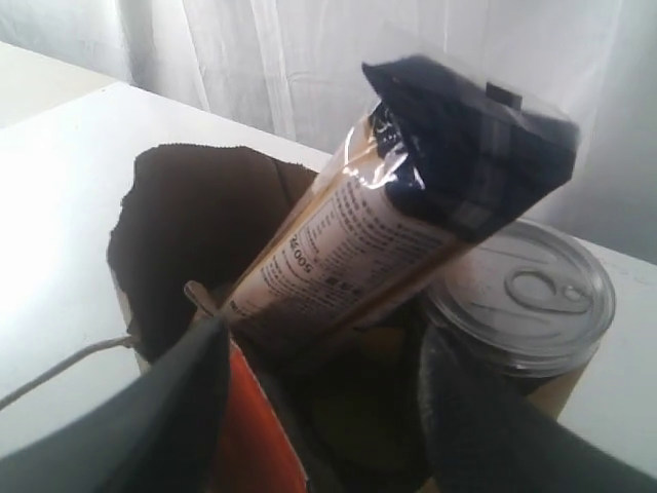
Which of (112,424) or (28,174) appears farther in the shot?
(28,174)

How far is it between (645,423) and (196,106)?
1.051 metres

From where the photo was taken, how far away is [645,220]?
2.121 feet

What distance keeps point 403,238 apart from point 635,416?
40.8 cm

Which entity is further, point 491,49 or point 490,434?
point 491,49

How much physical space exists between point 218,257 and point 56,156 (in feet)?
2.268

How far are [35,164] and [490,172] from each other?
36.66 inches

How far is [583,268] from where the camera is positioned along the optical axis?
0.210m

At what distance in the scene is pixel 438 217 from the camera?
0.150m

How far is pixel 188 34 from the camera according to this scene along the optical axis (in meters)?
1.071

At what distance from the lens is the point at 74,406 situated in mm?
492

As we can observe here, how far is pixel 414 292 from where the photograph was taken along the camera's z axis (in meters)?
0.192

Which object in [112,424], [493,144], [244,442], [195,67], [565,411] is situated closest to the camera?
[112,424]

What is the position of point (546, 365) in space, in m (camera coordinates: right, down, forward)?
(0.078, 0.050, 0.182)

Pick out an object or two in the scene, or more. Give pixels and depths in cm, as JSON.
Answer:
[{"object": "can", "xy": [526, 298], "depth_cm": 19.9}]

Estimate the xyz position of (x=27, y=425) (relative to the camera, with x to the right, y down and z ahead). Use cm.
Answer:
(-28.1, 18.8, 47.8)

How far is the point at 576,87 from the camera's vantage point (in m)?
0.621

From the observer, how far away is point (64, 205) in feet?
2.547
